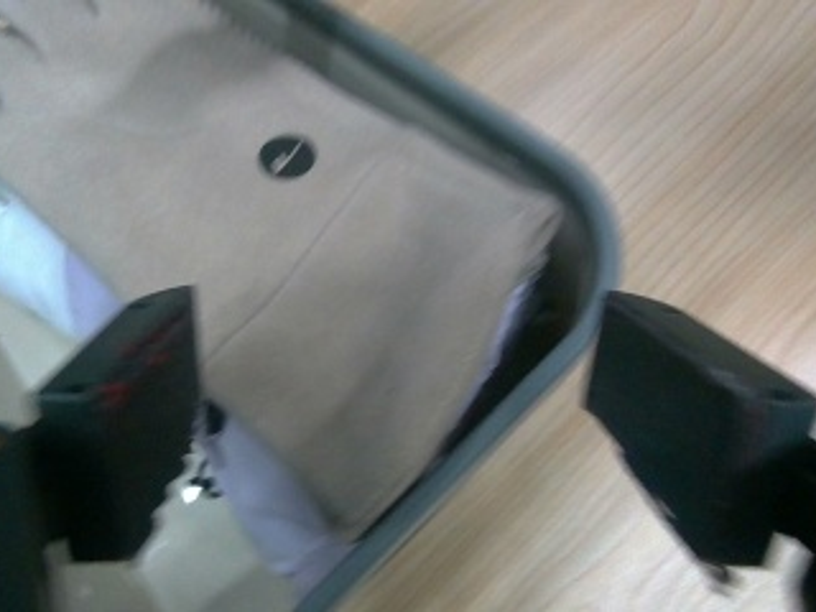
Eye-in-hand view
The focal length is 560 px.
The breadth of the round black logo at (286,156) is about 14 mm.
